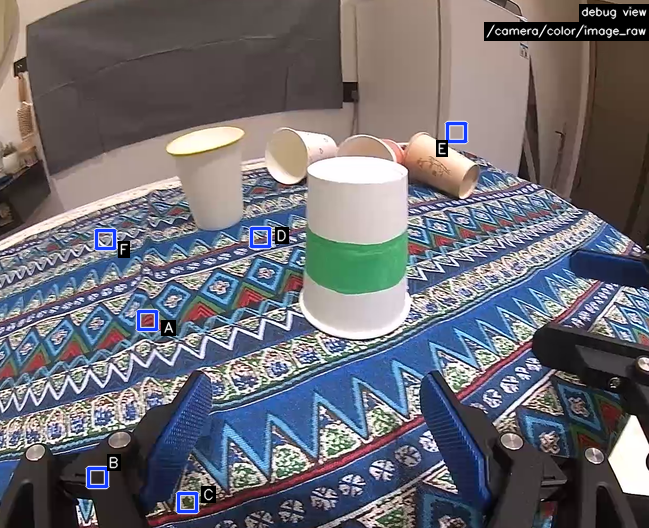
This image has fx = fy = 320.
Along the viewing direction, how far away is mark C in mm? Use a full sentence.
From the viewpoint of this photo, mark C is 100 millimetres away.
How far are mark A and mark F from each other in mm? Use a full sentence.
The 3D distance between mark A and mark F comes to 179 millimetres.
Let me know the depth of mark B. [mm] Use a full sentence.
The camera depth at mark B is 48 millimetres.
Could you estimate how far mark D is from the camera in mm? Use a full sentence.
Relative to the camera, mark D sits at a depth of 294 millimetres.
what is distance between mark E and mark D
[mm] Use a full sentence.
The estimated distance from mark D to mark E is 835 millimetres.
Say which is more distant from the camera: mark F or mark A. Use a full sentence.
Measured from the camera, the farther of mark F and mark A is mark F.
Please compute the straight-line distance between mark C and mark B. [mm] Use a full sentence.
distance from mark C to mark B is roughly 74 millimetres
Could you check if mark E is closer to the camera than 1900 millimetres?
yep
